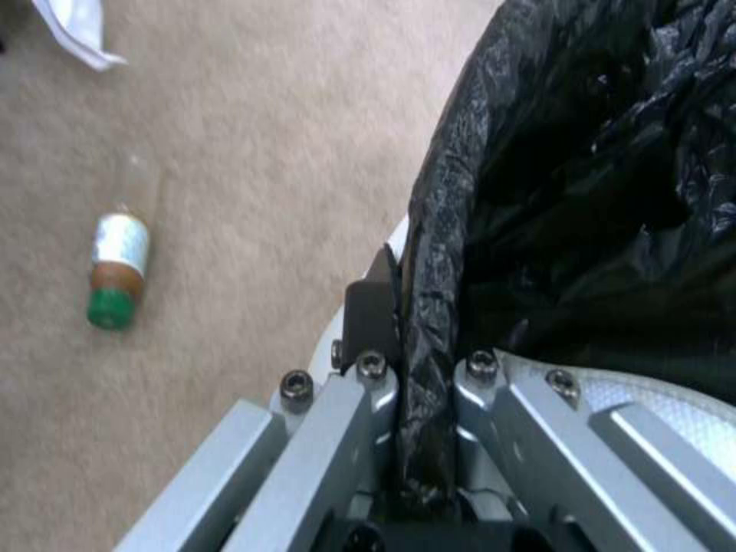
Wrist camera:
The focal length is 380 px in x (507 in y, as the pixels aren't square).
Kindly provide the distance between the point at (39, 47) and the point at (289, 36). (in centimeters)
About 39 cm.

Of the point at (58, 229) and the point at (596, 224), which sits deeper in the scene?
The point at (58, 229).

Camera distance of the point at (695, 278) (centimeters)?
About 18 cm.

How far off is the point at (39, 47) from whoever took this picture (centimeters)?
Maybe 52 cm.

I wonder if the point at (290, 357) is further away from the camera than the point at (289, 36).
nope

Say the depth of the point at (680, 105). (in centimeters)
16 cm from the camera.

